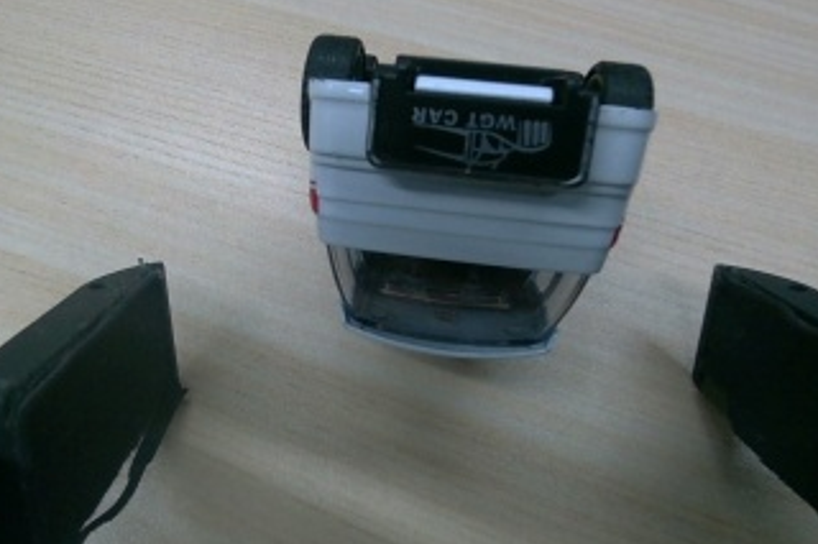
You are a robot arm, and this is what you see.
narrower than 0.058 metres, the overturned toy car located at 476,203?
yes

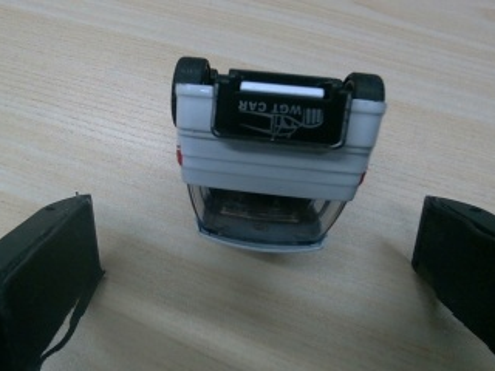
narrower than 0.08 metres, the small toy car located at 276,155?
yes

